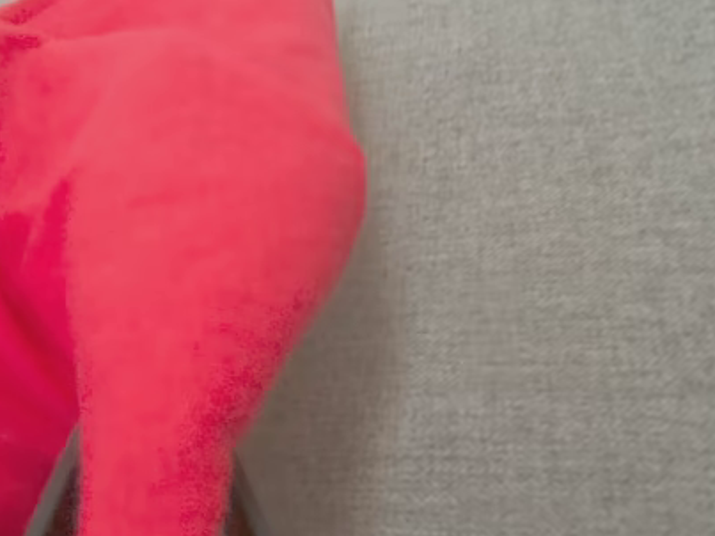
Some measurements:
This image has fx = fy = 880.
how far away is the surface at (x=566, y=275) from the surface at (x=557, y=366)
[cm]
1.7 centimetres
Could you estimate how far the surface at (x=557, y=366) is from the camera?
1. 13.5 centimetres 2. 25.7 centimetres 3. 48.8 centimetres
1
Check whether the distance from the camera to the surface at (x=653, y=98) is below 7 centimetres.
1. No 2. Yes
1
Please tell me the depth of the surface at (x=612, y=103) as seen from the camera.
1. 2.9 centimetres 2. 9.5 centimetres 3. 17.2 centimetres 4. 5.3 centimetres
3
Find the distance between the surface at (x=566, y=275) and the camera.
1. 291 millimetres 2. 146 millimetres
2
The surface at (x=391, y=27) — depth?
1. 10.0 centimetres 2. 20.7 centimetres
2
